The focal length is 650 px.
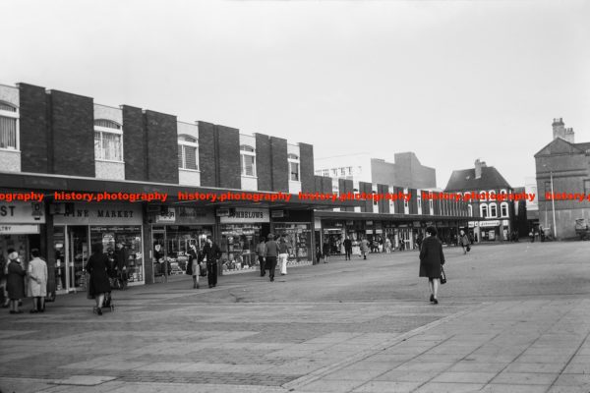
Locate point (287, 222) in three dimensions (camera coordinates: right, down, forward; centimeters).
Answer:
(-43, 151, 3747)

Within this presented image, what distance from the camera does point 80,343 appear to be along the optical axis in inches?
430

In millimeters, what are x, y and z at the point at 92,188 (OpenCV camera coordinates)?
(-6705, -277, 21469)

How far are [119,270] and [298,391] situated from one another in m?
18.0

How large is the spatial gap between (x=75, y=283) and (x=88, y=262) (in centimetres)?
872

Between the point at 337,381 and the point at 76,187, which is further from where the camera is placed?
the point at 76,187

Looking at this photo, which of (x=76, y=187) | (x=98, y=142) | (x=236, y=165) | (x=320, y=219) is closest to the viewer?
(x=76, y=187)

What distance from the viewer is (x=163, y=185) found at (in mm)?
24656

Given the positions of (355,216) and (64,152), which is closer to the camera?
(64,152)

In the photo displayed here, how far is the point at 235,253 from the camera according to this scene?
32.9 m

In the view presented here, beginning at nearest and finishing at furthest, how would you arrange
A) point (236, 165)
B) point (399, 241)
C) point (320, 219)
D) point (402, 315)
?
1. point (402, 315)
2. point (236, 165)
3. point (320, 219)
4. point (399, 241)

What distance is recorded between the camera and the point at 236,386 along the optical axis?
23.0 feet

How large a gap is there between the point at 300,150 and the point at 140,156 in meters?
14.4

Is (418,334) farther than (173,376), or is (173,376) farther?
(418,334)

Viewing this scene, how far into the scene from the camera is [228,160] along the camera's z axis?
3266 centimetres

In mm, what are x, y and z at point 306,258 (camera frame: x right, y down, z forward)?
(695, 3836, 39750)

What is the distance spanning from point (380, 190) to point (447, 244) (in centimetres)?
2250

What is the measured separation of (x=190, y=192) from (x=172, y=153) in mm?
3785

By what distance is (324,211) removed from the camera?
4778 cm

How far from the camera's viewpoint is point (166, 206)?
2775cm

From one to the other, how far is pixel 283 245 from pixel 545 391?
2303 centimetres

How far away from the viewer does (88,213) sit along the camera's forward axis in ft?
78.8

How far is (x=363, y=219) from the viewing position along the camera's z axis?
183ft
